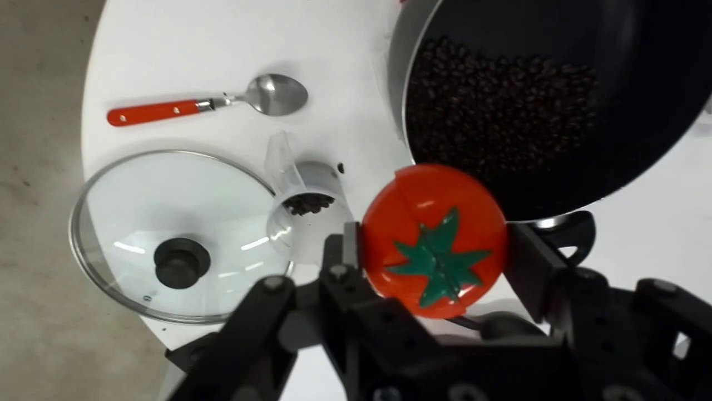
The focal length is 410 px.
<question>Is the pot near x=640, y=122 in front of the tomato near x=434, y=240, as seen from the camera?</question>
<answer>No.</answer>
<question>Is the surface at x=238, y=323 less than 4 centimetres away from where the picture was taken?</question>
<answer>No.</answer>
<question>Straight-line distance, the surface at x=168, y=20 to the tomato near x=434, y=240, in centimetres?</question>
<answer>Looks like 33.3 centimetres.</answer>
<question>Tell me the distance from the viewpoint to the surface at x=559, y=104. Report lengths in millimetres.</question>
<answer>It's 399 millimetres away.</answer>
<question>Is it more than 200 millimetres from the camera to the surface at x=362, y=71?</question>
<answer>Yes.</answer>
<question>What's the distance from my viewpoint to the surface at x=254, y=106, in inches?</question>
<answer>Somewhere near 15.5 inches.</answer>
